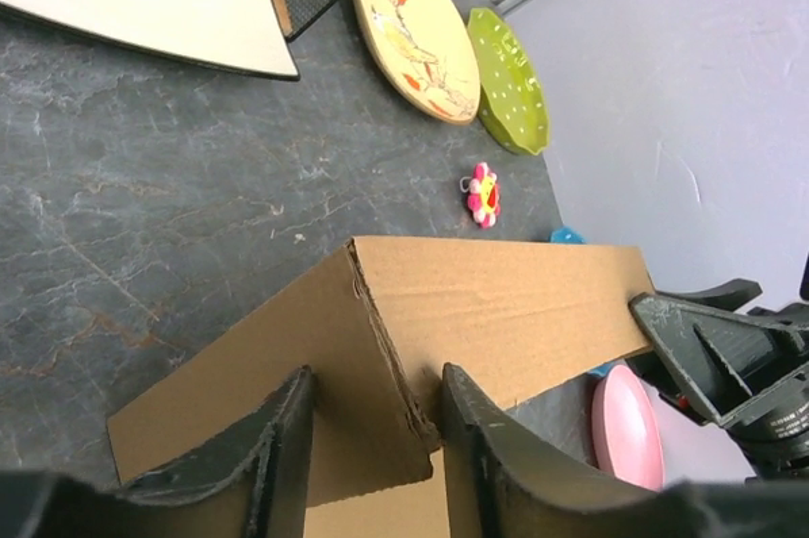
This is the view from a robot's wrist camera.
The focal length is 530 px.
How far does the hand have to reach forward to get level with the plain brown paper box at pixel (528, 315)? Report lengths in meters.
About 0.042 meters.
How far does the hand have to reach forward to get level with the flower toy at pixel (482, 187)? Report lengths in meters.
About 0.364 meters.
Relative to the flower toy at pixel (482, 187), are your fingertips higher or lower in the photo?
Lower.
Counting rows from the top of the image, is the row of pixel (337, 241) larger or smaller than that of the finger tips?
Smaller.
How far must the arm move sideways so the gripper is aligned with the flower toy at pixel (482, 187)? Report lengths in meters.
Right: 0.103 meters.
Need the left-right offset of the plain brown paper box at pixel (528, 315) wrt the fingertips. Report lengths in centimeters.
Right: 5.5 centimeters.
